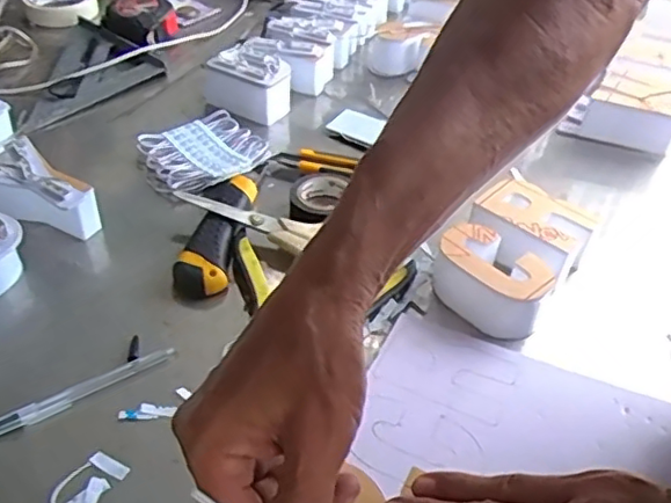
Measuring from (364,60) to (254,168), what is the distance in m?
0.301

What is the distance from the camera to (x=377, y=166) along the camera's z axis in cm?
31.6

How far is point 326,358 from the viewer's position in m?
0.272

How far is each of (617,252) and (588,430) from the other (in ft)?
1.016

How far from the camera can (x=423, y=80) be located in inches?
13.63

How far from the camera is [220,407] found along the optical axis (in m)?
0.262

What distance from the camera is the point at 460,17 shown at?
36.3 cm

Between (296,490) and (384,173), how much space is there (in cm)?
14.3

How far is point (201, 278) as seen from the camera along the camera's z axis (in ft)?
1.654

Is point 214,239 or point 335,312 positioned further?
point 214,239

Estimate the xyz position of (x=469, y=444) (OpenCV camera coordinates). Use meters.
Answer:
(0.082, 0.118, 0.424)

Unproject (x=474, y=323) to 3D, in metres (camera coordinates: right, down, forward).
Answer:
(0.101, 0.053, 0.509)

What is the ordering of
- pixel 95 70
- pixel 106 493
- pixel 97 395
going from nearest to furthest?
pixel 106 493, pixel 97 395, pixel 95 70

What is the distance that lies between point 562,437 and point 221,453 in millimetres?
253

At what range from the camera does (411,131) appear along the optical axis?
1.061ft

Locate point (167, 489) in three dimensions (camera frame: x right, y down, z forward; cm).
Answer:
(-9.8, 13.8, 39.1)

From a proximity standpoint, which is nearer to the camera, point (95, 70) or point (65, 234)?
point (65, 234)

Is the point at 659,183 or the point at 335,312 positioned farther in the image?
the point at 659,183

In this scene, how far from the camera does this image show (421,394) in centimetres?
44.8

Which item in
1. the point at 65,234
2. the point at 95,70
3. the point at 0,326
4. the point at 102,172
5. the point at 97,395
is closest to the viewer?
the point at 97,395

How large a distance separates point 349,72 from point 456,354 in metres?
0.456

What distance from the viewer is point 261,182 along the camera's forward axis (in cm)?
61.3

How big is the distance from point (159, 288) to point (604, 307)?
0.447m
